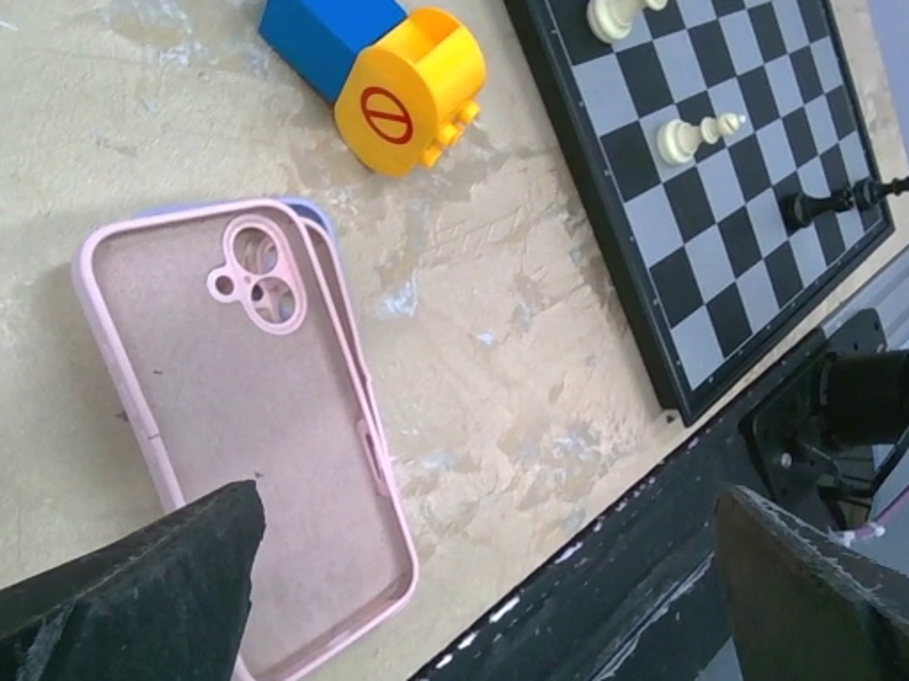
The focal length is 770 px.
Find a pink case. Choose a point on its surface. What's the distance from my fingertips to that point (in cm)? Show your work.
Where the fingertips would meet: at (486, 500), depth ≈ 14.8 cm
Pink case: at (209, 283), depth ≈ 25.0 cm
Ahead = object depth - fingertip depth = 25.0 - 14.8 = 10.2 cm
Right of the fingertips ≈ -9.6 cm
Down from the fingertips ≈ -5.4 cm
Distance = sqrt(ahead^2 + right^2 + down^2) = sqrt(10.2^2 + (-9.6)^2 + (-5.4)^2) = 15.0 cm
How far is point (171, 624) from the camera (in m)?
0.109
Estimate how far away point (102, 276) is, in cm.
22.6
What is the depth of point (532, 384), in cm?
36.7
